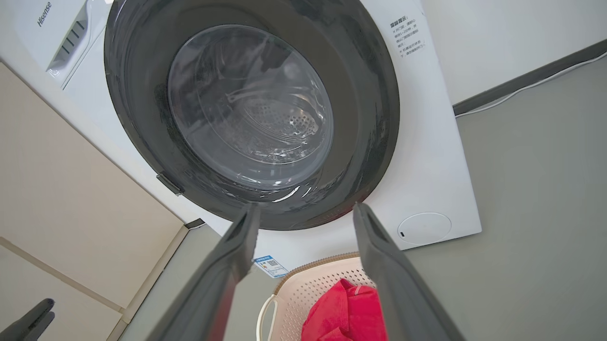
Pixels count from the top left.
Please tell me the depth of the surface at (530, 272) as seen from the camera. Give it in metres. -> 0.424 metres
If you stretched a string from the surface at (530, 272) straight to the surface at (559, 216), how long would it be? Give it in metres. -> 0.152 metres
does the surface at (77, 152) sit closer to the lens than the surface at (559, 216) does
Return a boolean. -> False
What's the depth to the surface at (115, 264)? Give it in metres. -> 1.228 metres
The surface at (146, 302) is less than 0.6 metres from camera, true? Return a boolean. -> False
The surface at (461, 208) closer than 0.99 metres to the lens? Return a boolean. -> True
